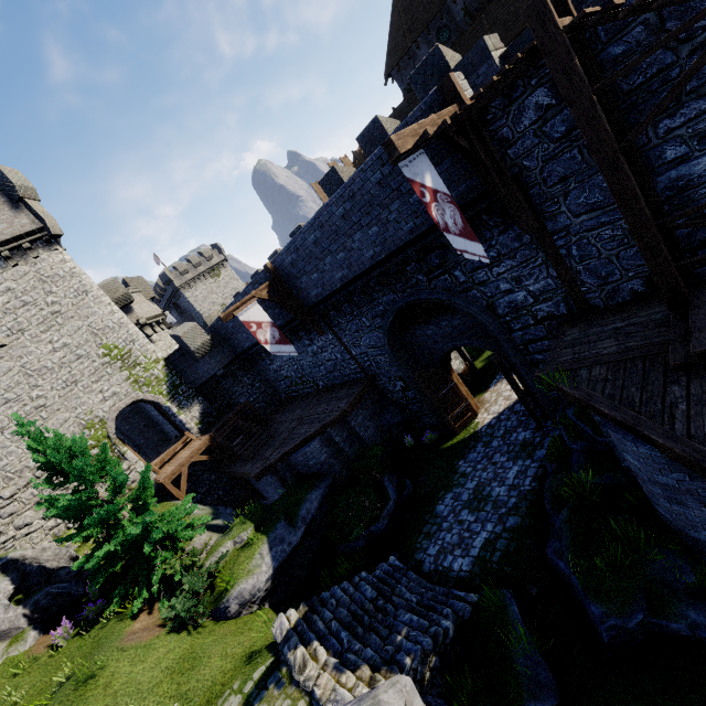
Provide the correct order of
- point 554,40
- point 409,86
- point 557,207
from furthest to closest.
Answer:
point 409,86
point 557,207
point 554,40

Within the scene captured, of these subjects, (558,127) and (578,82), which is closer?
(578,82)

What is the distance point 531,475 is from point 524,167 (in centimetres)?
906

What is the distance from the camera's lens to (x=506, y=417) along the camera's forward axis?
14766mm

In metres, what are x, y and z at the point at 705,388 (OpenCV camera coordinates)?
(5.87, 0.60, 5.88)

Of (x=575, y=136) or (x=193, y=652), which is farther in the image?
(x=193, y=652)

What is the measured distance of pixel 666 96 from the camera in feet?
17.9

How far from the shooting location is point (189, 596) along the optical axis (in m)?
10.6

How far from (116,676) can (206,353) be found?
51.5ft

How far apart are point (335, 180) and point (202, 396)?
15.5 m

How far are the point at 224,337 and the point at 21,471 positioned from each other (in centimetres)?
1170

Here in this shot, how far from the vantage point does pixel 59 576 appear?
13.5m

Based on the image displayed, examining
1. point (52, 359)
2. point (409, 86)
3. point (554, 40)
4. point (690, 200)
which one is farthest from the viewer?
point (409, 86)

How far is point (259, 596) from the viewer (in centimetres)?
1148

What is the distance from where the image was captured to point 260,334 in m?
14.3

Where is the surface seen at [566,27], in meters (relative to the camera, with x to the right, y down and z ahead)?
(3.37, -5.14, 5.57)

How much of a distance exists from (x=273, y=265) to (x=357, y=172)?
20.8 ft

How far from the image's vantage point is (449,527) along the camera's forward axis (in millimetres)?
11312

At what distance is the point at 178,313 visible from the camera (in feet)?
197

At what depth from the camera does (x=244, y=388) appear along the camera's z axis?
77.2 feet

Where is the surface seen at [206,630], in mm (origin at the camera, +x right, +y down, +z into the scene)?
(-4370, 8295, 10555)

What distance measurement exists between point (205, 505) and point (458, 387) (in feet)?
49.0

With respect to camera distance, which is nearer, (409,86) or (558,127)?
(558,127)
